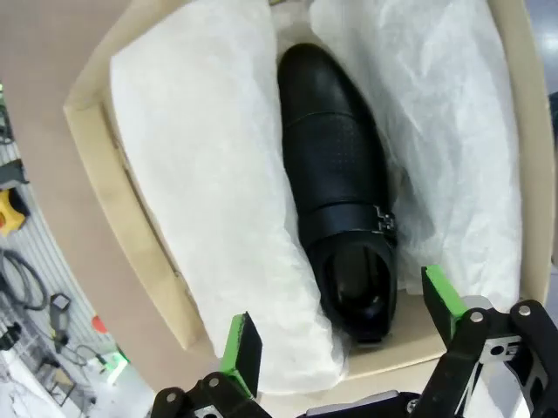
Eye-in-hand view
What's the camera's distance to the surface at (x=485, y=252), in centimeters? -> roughly 22.3 cm
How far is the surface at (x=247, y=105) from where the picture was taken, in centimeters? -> roughly 18.0 cm
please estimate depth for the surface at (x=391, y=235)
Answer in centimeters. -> roughly 23.0 cm
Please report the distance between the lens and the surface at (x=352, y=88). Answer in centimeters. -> roughly 21.3 cm
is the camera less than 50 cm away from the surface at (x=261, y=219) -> yes
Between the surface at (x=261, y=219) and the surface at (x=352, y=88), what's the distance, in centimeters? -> roughly 11.5 cm
